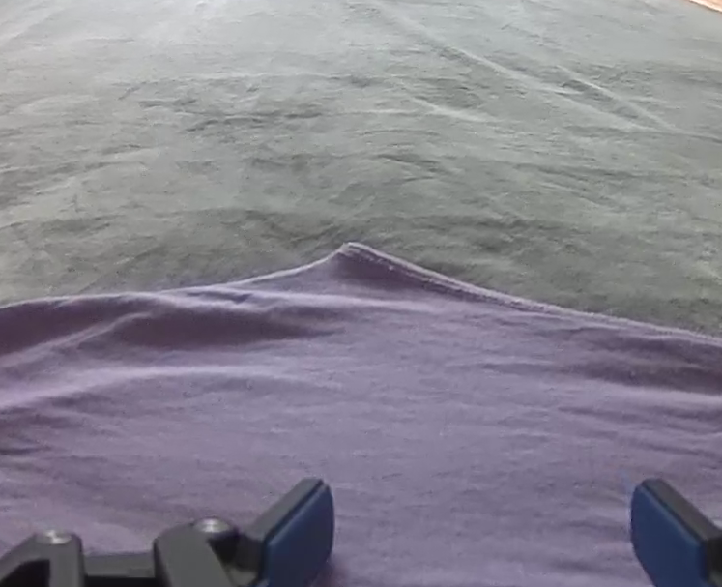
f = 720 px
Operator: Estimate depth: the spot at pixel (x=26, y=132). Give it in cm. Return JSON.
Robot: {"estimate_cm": 39.2}
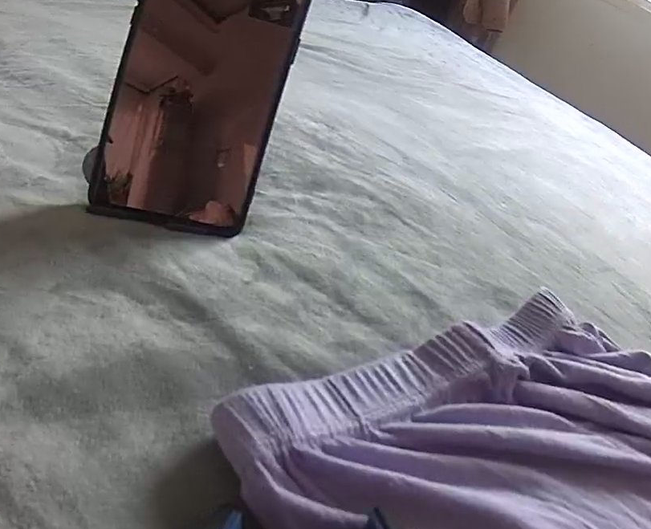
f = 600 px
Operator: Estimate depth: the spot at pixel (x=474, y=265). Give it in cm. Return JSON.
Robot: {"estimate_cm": 35.3}
